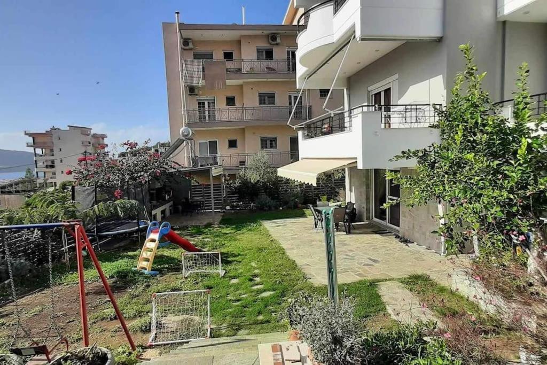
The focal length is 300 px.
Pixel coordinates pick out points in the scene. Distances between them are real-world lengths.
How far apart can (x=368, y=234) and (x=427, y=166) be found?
9123 mm

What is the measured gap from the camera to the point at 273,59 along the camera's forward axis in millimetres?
31328

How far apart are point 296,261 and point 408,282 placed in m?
4.09

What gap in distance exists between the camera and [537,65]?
1113 centimetres

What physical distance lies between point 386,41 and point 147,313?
41.6 ft

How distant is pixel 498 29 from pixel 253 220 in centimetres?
1593

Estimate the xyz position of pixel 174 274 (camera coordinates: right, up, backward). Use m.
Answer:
(-3.55, -3.29, -10.66)

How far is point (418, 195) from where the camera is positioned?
6426 mm

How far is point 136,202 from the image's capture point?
14641mm

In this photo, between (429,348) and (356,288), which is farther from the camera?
(356,288)

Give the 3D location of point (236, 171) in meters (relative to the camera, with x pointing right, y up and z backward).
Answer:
(-3.74, 1.15, -30.42)

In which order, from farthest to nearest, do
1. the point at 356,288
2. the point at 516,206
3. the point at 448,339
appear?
the point at 356,288
the point at 516,206
the point at 448,339

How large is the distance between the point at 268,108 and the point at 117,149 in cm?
1679

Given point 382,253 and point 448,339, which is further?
point 382,253

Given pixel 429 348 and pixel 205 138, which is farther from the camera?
pixel 205 138

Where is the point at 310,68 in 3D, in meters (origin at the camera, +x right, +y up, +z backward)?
(2.03, 6.35, -16.55)

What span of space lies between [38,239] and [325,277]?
35.9 feet

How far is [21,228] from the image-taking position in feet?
18.2

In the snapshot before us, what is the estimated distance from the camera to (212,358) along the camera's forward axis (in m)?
5.28

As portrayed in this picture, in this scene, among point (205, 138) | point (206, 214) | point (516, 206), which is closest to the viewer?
point (516, 206)

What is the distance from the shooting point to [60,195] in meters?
14.8

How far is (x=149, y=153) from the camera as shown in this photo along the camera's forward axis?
1800 centimetres

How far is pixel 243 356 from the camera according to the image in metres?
5.26
